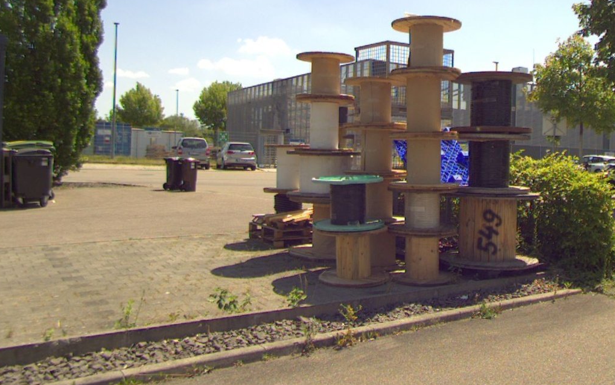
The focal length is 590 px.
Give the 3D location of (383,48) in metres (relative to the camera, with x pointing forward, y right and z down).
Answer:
(7.99, 1.05, -1.90)

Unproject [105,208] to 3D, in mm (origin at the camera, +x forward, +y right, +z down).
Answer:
(12591, -3979, 293)

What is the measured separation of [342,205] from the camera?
6479 millimetres

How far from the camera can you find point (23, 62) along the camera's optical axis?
57.3ft

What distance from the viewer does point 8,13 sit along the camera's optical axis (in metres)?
17.4

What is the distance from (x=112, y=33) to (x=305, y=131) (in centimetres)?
3043

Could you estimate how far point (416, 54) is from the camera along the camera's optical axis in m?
6.43

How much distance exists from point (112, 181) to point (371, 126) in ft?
45.7

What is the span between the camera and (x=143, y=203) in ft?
44.7

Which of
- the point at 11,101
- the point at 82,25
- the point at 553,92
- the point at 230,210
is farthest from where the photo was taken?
the point at 553,92

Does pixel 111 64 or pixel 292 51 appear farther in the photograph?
pixel 111 64

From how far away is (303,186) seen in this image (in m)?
7.89

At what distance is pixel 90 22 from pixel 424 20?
594 inches

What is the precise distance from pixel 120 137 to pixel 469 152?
41181 mm

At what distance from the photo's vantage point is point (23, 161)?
13.5 meters

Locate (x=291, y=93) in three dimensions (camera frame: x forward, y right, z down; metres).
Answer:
(7.90, -0.19, -1.25)

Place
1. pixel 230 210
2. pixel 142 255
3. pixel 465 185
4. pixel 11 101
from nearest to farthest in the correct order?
pixel 465 185 → pixel 142 255 → pixel 230 210 → pixel 11 101

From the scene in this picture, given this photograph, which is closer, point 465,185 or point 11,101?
point 465,185

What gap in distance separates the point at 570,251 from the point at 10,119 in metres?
15.7

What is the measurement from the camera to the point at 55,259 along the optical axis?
7538 millimetres

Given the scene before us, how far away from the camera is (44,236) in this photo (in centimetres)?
931

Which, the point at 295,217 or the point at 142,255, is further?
the point at 295,217

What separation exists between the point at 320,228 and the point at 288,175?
2768 mm
